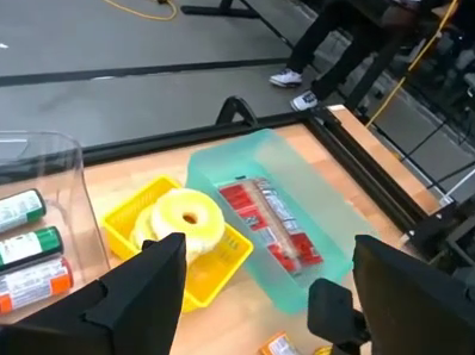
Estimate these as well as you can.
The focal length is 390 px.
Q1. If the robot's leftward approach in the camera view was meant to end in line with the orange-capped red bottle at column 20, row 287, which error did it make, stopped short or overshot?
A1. stopped short

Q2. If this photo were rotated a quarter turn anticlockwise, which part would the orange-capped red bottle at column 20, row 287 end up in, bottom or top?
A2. bottom

